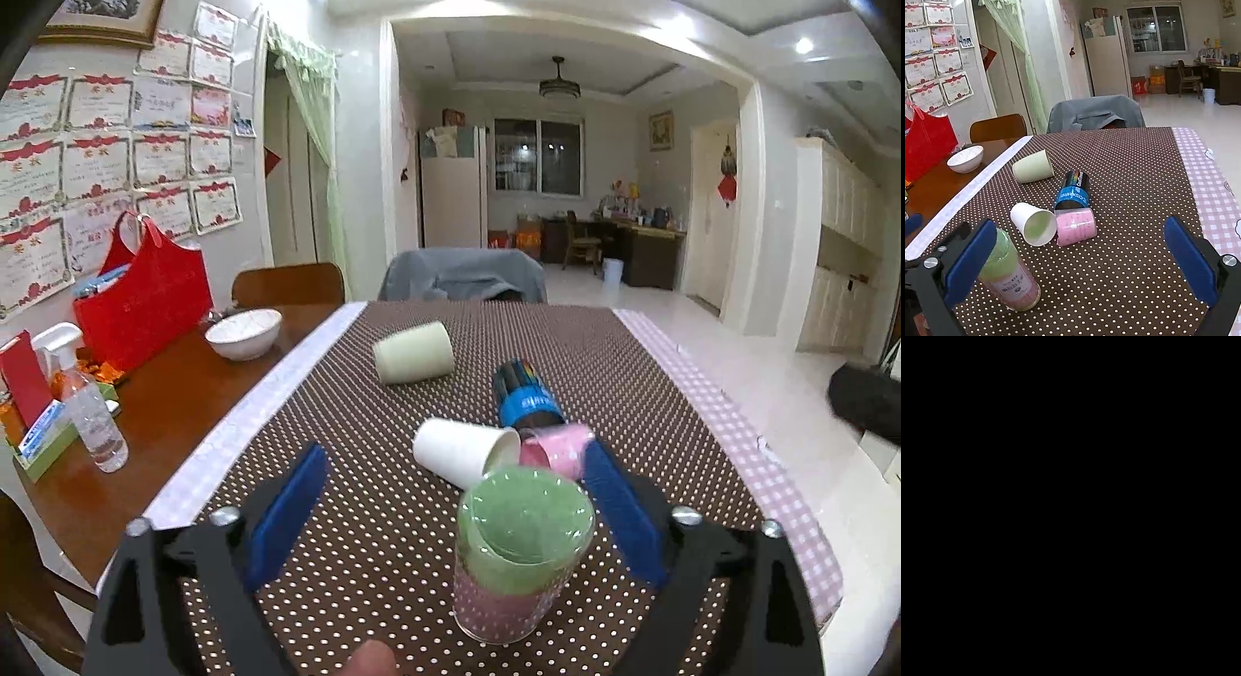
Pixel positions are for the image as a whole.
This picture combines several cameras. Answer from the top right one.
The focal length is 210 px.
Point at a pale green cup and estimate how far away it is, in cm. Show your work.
Location: (1033, 165)
Edge pixels: (1027, 156), (1037, 181)
Size in pixels = sqrt((1037 - 1027)**2 + (181 - 156)**2) = 27 px
Physical size ~ 7.5 cm
Depth = focal length * physical size / size in pixels = 210 * 7.5 / 27 = 58.3 cm
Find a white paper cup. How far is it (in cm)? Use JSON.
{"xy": [1035, 223], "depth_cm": 38.1}
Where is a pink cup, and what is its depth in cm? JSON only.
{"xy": [1076, 226], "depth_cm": 34.1}
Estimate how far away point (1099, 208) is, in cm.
44.3
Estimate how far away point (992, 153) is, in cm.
86.2
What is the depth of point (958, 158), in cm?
78.7
